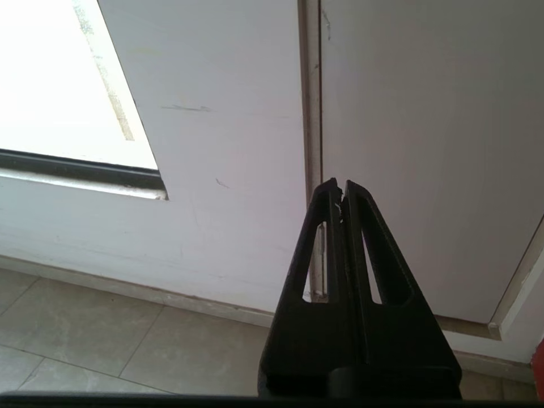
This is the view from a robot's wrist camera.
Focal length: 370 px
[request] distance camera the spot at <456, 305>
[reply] 0.999 m
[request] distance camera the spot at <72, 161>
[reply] 1.205 m
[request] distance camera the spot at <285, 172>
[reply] 0.864 m
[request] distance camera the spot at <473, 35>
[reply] 0.584 m
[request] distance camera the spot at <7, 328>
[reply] 1.452 m
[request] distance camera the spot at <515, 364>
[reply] 1.024 m
